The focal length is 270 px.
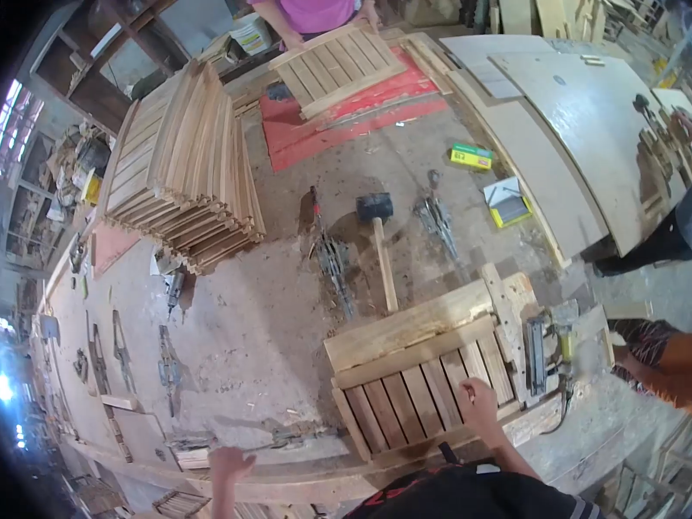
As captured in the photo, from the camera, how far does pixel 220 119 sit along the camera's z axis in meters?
0.653

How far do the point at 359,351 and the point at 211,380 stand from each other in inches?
20.64

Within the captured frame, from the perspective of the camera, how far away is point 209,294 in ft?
2.592

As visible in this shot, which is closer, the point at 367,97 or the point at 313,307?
the point at 313,307

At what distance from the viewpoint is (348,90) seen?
80.6 cm

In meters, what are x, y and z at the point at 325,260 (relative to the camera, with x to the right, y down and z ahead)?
(-0.056, 0.002, 0.728)

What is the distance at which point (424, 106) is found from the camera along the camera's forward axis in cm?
76.8

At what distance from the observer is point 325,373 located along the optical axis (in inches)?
26.38

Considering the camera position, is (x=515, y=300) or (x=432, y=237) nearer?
(x=515, y=300)

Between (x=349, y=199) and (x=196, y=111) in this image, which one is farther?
(x=349, y=199)

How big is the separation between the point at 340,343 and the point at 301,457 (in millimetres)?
417

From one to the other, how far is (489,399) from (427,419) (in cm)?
21.4

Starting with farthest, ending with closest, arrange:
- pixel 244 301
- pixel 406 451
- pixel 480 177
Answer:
pixel 244 301 > pixel 480 177 > pixel 406 451

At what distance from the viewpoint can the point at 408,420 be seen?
0.577m

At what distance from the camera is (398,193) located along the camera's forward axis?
28.62 inches

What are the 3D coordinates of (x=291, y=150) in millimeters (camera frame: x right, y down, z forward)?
(-186, -361, 824)

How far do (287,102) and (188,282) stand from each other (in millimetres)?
725

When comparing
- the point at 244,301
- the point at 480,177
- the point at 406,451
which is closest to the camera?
the point at 406,451

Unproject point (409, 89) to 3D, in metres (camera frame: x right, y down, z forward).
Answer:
(0.212, -0.610, 0.790)

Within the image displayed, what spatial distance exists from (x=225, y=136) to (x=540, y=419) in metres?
1.198

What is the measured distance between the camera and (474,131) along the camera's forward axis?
0.703 m

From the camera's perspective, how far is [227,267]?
795 mm

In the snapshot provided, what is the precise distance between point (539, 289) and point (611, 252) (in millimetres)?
425
